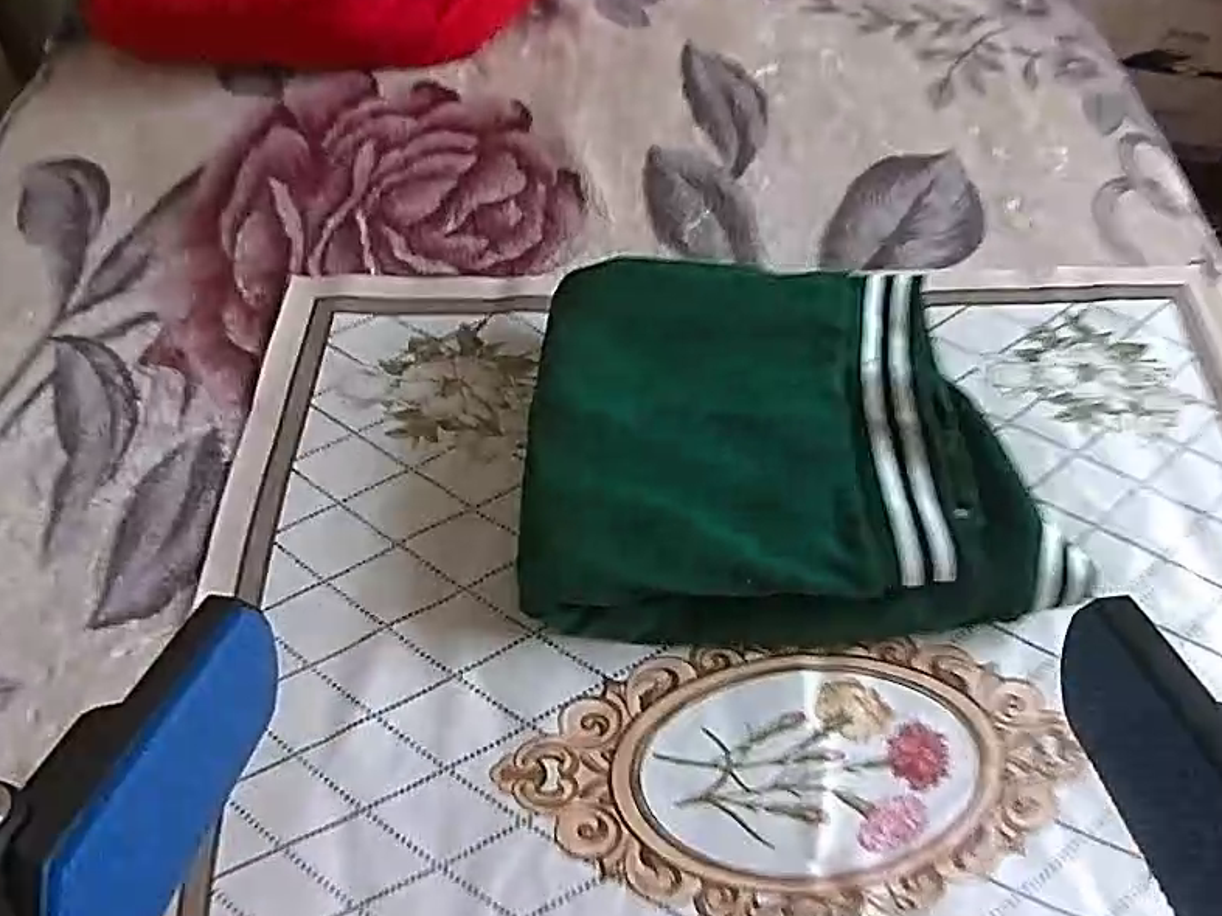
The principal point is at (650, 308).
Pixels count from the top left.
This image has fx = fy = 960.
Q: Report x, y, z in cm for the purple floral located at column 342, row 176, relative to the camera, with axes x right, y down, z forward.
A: (-31.3, -14.5, 89.2)
